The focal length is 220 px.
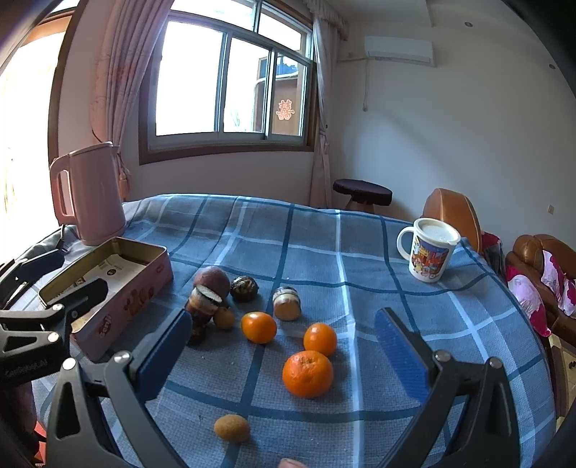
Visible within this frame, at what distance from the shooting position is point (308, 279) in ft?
1.126

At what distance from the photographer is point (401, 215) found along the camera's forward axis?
7.472ft

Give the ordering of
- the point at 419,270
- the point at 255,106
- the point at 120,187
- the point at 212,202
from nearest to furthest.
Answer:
the point at 419,270 < the point at 212,202 < the point at 120,187 < the point at 255,106

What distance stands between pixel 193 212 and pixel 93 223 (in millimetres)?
253

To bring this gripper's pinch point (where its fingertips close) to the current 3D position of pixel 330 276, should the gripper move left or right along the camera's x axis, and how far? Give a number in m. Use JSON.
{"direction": "right", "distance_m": 0.079}

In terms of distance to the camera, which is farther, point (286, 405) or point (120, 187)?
point (120, 187)

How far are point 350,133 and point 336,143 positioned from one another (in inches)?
8.84

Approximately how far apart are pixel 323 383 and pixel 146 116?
4.474 ft

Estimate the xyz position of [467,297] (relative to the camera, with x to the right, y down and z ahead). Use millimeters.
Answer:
(323, 89, 273)

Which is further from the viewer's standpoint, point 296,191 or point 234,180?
point 296,191

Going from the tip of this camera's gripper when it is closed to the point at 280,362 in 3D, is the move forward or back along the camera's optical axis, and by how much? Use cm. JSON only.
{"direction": "forward", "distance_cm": 7.9}

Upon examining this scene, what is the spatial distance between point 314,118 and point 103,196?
7.694ft

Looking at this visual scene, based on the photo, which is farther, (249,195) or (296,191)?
(296,191)

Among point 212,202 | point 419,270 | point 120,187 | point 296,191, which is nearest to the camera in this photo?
point 419,270

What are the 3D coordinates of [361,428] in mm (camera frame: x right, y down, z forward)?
(70, 160, 134)

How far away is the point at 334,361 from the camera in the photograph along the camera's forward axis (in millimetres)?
208

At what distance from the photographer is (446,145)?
1652mm

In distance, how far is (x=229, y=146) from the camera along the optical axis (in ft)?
4.766

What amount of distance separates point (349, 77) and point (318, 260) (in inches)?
105.37

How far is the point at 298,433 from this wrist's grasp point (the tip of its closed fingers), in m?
0.123

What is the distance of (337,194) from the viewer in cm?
248.6

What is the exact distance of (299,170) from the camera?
89.62 inches

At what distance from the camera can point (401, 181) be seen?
84.40 inches

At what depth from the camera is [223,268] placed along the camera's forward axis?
347 mm

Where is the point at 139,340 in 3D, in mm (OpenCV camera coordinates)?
(-167, 111, 203)

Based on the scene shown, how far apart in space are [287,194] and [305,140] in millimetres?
667

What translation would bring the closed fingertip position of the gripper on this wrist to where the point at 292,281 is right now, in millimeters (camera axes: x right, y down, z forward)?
(16, 18, 210)
